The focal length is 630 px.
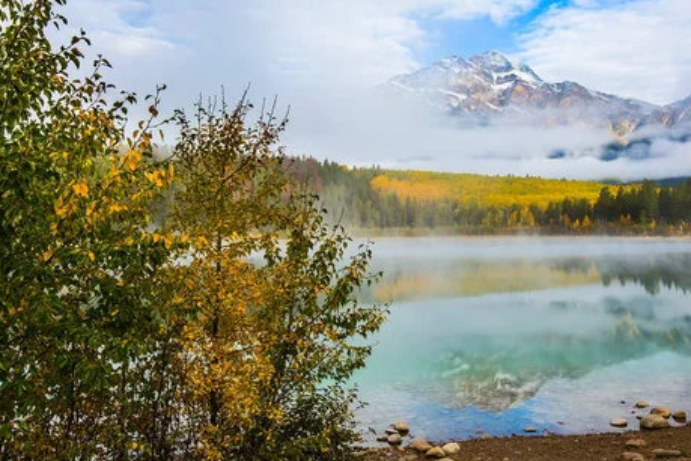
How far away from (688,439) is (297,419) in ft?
59.9

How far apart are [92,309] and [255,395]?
9.75ft

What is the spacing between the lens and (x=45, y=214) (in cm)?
721

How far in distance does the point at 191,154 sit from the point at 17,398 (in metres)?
5.21

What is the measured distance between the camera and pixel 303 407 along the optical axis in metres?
12.1

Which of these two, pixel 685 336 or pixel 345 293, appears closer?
pixel 345 293

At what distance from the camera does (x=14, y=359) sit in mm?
7295

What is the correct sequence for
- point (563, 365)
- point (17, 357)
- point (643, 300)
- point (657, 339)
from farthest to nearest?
point (643, 300)
point (657, 339)
point (563, 365)
point (17, 357)

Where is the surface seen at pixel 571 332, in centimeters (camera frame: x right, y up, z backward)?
(1928, -868, -5269)

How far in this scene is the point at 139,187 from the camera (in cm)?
839

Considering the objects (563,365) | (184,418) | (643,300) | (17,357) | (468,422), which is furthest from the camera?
(643,300)

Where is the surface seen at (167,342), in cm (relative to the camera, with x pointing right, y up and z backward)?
(-277, -175, -1007)

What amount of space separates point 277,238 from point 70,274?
4565 millimetres

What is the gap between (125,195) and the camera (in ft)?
26.2

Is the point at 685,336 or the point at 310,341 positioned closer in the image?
the point at 310,341

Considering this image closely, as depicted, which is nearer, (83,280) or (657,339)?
(83,280)

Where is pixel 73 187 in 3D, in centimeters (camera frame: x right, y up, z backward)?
(-297, 47, -706)

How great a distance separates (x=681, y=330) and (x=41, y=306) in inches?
2163

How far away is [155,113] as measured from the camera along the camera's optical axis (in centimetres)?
801

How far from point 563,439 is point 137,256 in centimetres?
2178

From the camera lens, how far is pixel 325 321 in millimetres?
11550

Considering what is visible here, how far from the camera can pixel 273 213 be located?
11580 mm

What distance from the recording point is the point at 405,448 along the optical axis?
79.0ft
